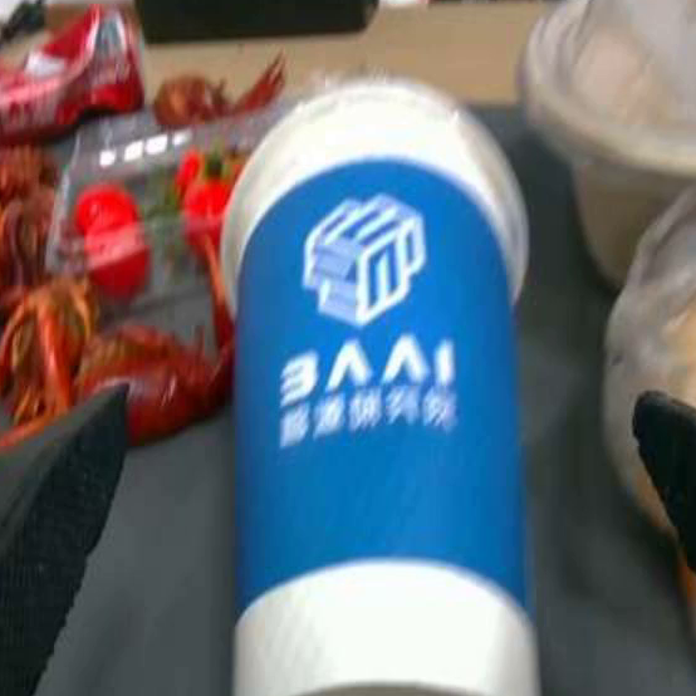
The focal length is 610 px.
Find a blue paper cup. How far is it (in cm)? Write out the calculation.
Location: (373, 251)
Edges: (236, 440), (516, 434)
Size in the image = √((516 - 236)² + (440 - 434)²) = 280 px
True size ≈ 6.0 cm
Depth = focal length × true size / size in the image = 610 × 6.0 / 280 = 13.1 cm
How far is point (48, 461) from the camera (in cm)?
9.0
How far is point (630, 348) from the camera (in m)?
0.156
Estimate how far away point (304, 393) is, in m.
0.123
